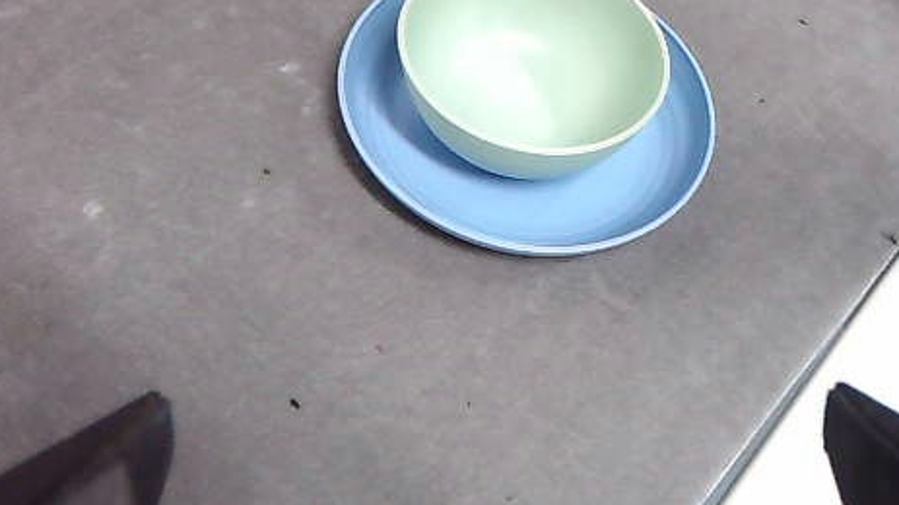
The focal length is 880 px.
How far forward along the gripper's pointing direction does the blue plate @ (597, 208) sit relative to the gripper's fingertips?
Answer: 31.3 cm
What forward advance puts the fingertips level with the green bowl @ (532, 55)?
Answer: 38.3 cm
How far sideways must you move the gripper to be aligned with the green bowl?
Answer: 1.6 cm to the right
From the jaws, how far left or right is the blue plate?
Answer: 4.7 cm to the right
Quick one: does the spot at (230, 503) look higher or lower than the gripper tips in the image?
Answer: lower
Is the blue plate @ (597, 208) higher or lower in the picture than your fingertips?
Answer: higher
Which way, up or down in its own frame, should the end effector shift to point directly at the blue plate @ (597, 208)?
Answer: down
